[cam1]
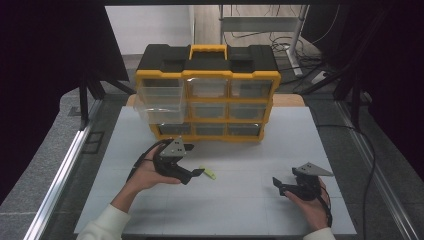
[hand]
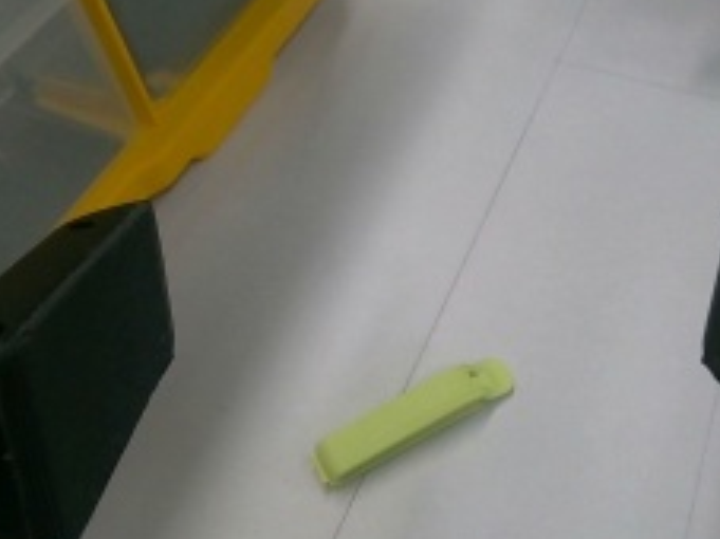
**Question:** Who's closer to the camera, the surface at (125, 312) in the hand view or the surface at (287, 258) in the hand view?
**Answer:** The surface at (125, 312) in the hand view.

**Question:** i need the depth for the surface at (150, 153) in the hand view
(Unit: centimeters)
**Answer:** 26.3 cm.

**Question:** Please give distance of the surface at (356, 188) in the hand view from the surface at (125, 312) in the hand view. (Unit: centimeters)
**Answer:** 18.9 cm.

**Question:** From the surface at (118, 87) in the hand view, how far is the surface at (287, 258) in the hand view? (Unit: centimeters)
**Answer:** 8.4 cm.

